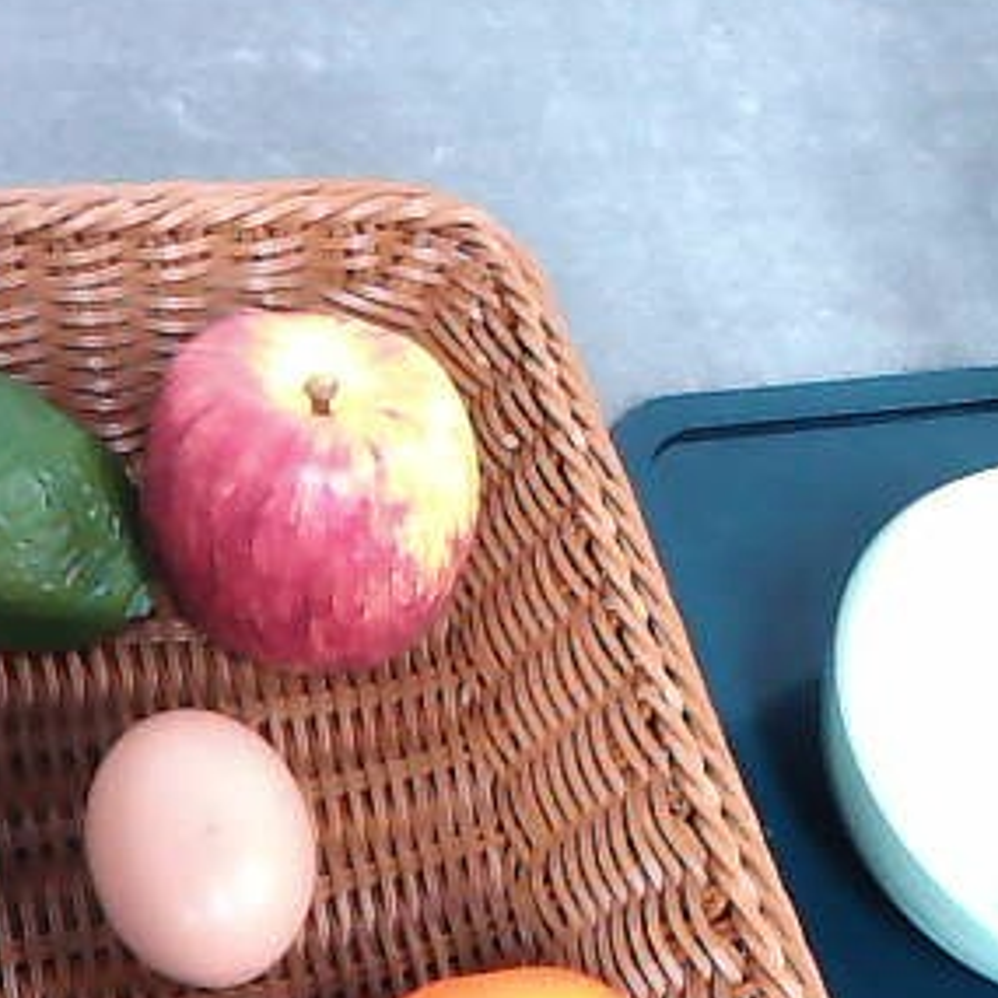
Which way should the camera pan to push the red-yellow apple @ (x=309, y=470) further from the centre of the view, left or right? Return JSON.
=> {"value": "right"}
Which way should the red-yellow apple slide to get farther from the centre of the photo, right or left? Return JSON.
=> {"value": "left"}
